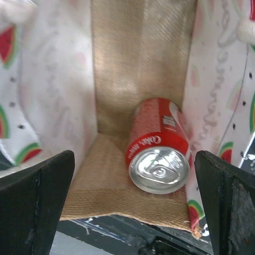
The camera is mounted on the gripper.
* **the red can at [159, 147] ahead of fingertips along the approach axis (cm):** 2.1
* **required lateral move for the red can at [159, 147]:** right
